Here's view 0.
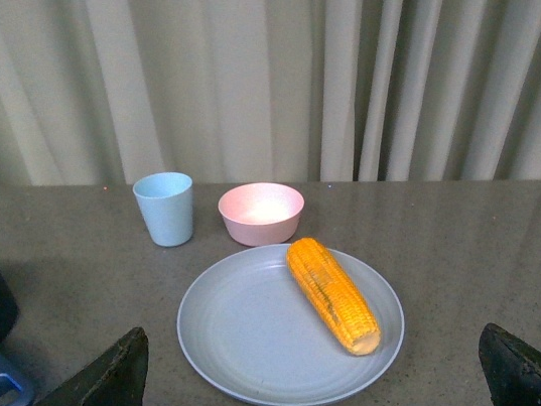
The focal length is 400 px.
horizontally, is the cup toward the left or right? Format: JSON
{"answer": "left"}
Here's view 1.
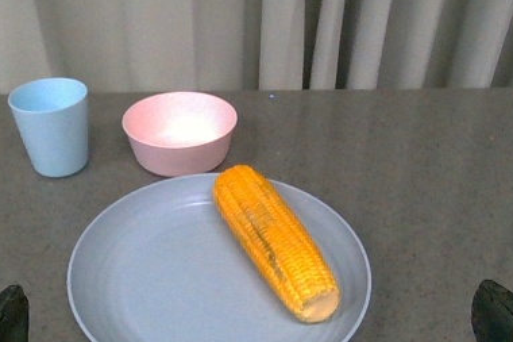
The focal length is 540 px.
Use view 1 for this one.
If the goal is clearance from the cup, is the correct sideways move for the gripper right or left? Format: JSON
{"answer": "right"}
